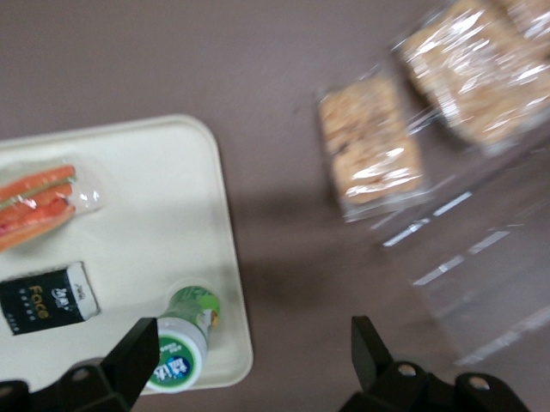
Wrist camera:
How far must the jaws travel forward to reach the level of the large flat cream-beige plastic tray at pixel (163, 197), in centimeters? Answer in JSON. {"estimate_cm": 16.3}
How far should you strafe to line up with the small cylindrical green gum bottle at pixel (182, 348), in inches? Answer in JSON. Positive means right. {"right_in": -2.4}
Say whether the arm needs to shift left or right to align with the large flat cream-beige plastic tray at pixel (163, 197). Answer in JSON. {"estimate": "left"}
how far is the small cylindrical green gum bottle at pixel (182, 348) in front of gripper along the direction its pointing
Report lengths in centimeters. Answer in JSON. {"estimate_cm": 7.7}
